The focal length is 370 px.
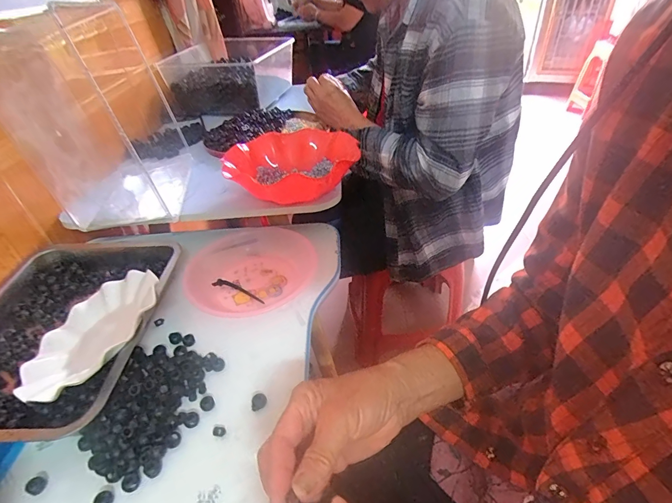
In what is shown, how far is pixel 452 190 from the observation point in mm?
684

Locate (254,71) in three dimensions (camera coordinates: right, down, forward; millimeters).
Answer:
(-226, -499, 1024)

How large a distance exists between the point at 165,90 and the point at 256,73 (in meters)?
0.256

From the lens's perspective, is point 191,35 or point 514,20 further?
point 191,35

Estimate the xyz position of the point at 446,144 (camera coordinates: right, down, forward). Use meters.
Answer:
(0.190, -0.184, 0.637)

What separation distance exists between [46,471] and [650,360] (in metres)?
0.517

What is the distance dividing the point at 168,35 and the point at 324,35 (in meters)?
1.455

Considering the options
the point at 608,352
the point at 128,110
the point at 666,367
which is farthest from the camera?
the point at 128,110

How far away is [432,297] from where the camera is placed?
1.389 m

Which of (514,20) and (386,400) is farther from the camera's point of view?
(514,20)

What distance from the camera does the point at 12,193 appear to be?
569 millimetres

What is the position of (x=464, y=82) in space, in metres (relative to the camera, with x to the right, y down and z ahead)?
(0.207, -0.273, 0.598)

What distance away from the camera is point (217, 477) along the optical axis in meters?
0.356

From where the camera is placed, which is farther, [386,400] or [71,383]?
[71,383]

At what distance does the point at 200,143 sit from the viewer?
0.893m

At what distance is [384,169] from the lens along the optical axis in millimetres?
715

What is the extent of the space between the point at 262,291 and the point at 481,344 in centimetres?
31.6

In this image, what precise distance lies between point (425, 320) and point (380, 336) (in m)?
0.332

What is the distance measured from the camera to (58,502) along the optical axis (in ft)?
1.146

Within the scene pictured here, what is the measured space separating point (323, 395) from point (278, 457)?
2.15 inches

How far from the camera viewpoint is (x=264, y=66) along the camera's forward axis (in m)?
1.072

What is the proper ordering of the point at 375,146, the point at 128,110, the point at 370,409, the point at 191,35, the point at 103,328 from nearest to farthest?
the point at 370,409 → the point at 103,328 → the point at 375,146 → the point at 128,110 → the point at 191,35

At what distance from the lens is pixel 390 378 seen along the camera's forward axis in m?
0.313
